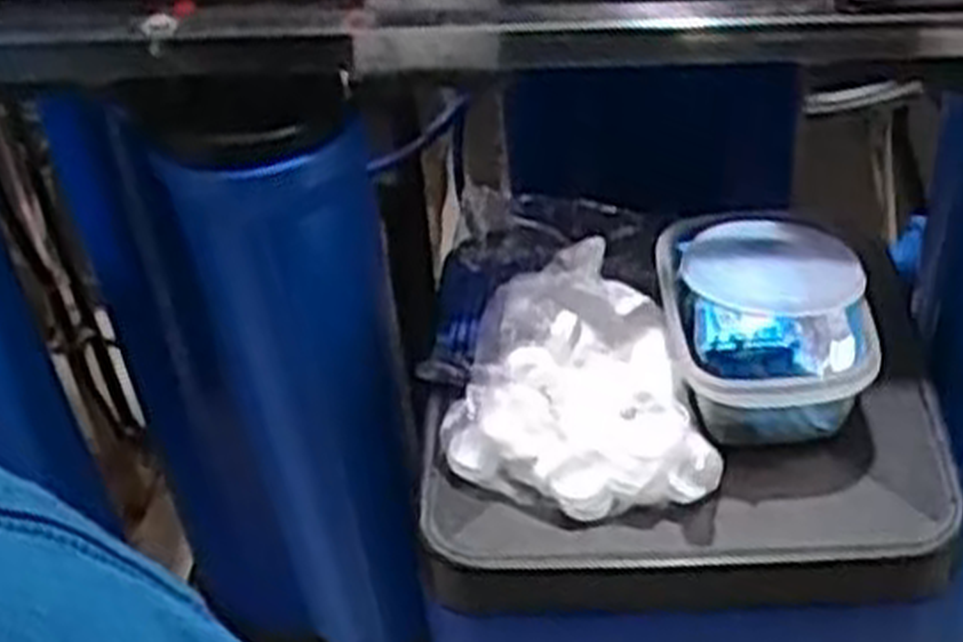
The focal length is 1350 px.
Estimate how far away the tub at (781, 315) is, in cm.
84.2
